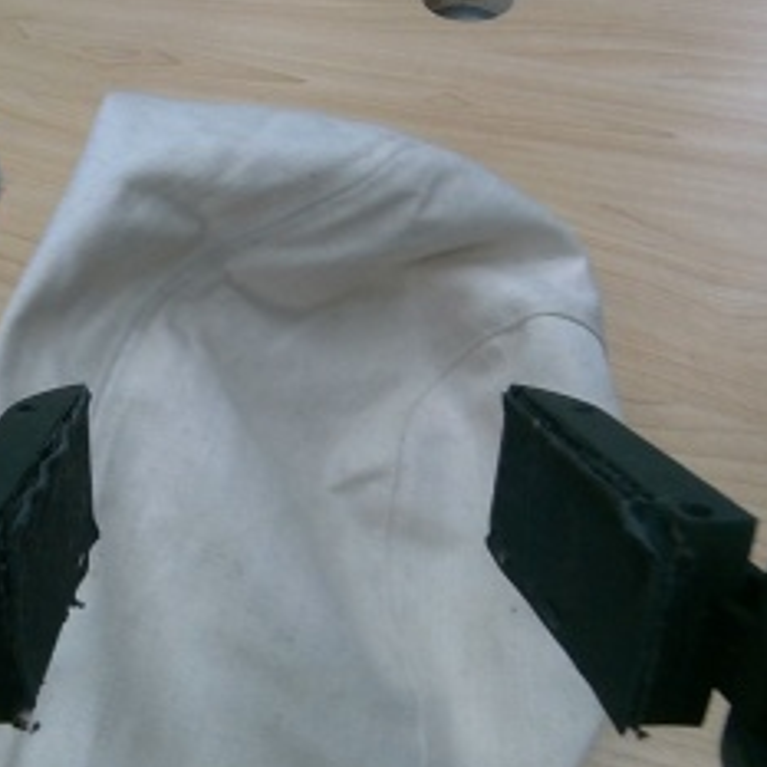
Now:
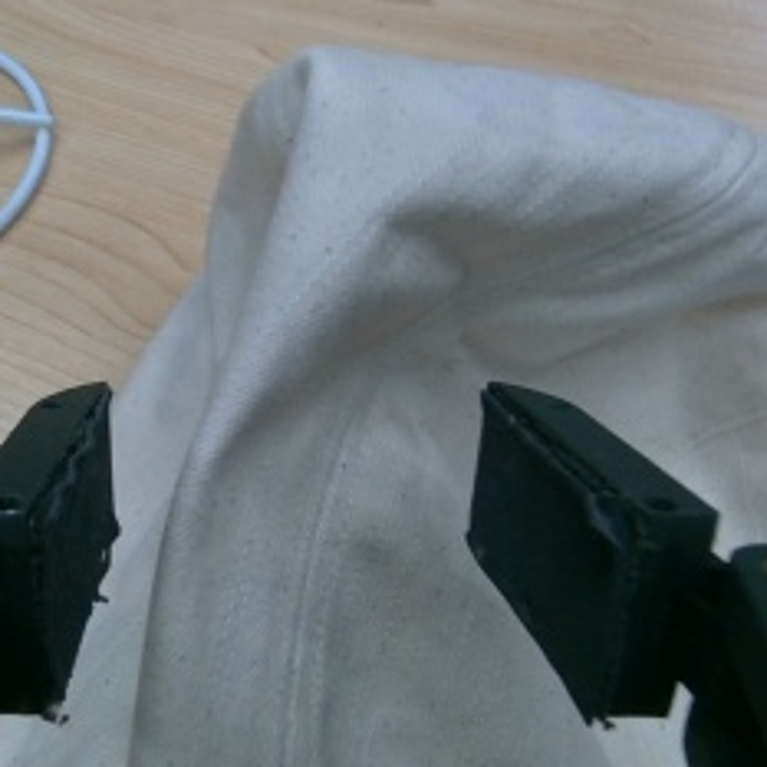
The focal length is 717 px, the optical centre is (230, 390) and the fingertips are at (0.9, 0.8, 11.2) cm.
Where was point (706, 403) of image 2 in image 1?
[442, 341]
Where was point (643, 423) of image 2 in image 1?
[403, 360]
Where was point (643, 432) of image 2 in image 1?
[405, 368]
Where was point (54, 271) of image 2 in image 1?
out of view
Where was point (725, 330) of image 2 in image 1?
[442, 283]
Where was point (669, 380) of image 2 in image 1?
[415, 325]
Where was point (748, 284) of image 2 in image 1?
[431, 241]
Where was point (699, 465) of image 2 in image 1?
[447, 390]
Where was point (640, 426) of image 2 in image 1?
[401, 362]
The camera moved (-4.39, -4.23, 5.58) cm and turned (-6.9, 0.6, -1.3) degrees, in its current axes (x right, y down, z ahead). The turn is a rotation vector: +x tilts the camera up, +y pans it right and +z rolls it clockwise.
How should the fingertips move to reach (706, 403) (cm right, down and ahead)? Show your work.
Match in image 1: (442, 341)
Lens distortion: small
Corrected for the turn = (442, 341) rotated by (6.9, -0.6, 1.3) degrees = (439, 258)
Shift in x = 439 - 706 = -267 px
Pixels from centre = 439 - 230 = 209 px
Depth = (focal length × move right - pixels from centre × move ahead) / shift = (717 × (-4.39) - 209 × 5.58) / (-267) = (-3147.63 - 1166.22) / (-267) = -4313.85 / (-267) = 16.2 cm
Right of the camera = (x - centre x) × depth / focal length = (706 - 230) × 16.2 / 717 = 10.8 cm
Down from the camera = (y - centre y) × depth / focal length = (403 - 390) × 16.2 / 717 = 0.3 cm
From the fingertips = (right, down, depth) - fingertips = (10.8, 0.3, 16.2) - (0.9, 0.8, 11.2) = (9.9, -0.5, 5.0) cm
Would the fingertips close on that exact spot? no
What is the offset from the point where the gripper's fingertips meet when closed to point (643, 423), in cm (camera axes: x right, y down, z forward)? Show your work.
Match in image 1: (403, 360)
Lens distortion: small
Corrected for the turn = (403, 360) rotated by (6.9, -0.6, 1.3) degrees = (399, 277)
Shift in x = 399 - 643 = -244 px
Pixels from centre = 399 - 230 = 169 px
Depth = (focal length × move right - pixels from centre × move ahead) / shift = (717 × (-4.39) - 169 × 5.58) / (-244) = (-3147.63 - 943.02) / (-244) = -4090.65 / (-244) = 16.8 cm
Right of the camera = (x - centre x) × depth / focal length = (643 - 230) × 16.8 / 717 = 9.7 cm
Down from the camera = (y - centre y) × depth / focal length = (423 - 390) × 16.8 / 717 = 0.8 cm
From the fingertips = (right, down, depth) - fingertips = (9.7, 0.8, 16.8) - (0.9, 0.8, 11.2) = (8.8, 0.0, 5.6) cm
Would the fingertips close on that exact spot? no
